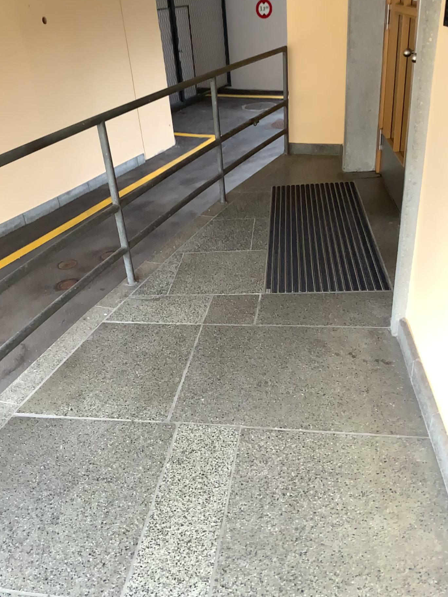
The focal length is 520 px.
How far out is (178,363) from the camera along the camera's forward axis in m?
2.32

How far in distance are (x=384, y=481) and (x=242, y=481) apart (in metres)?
0.46

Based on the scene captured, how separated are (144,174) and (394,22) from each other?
2051 mm

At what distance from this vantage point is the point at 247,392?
211 centimetres

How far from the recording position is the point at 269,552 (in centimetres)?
150

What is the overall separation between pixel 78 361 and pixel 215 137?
2.07m

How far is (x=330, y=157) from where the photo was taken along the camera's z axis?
190 inches

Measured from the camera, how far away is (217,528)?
1.58m

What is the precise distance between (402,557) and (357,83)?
11.4 feet

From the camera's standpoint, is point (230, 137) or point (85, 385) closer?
point (85, 385)

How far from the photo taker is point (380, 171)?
425cm

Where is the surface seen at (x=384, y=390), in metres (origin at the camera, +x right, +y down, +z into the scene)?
(0.63, 0.36, 2.04)

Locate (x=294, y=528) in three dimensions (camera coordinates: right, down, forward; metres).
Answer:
(0.21, 0.68, 1.56)

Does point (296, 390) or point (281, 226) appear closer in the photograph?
point (296, 390)

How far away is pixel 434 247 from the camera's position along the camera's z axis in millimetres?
1990

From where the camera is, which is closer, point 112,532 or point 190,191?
point 112,532

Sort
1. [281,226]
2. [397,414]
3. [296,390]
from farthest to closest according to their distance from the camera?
[281,226] → [296,390] → [397,414]

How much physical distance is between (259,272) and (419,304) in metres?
1.07

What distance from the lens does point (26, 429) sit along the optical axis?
2035mm

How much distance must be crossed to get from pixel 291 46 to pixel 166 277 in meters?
2.81

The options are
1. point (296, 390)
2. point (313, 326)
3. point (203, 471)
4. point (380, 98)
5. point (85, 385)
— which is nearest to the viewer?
point (203, 471)

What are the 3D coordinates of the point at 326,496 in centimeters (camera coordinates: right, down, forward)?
(32, 62, 165)

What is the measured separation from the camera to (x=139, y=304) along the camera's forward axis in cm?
282
